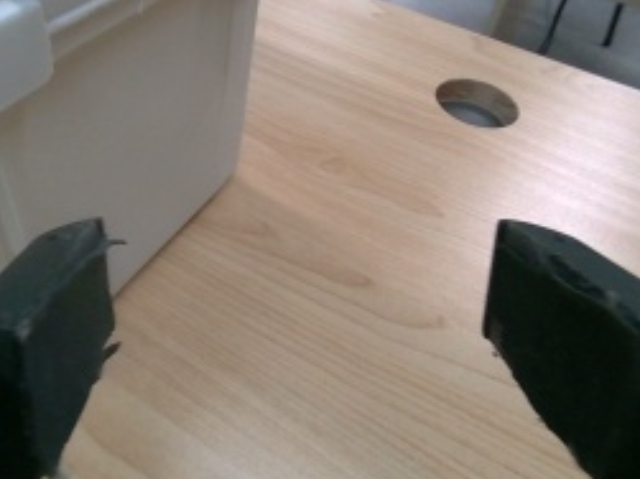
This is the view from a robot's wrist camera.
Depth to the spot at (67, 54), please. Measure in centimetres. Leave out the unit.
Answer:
12.2
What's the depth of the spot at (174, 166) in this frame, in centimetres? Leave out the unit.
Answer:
20.1
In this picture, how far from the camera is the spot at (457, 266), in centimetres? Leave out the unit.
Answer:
25.3
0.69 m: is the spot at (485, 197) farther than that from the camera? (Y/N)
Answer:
N
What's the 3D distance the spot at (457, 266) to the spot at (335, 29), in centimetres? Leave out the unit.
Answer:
20.6
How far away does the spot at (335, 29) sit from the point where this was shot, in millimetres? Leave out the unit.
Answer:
378
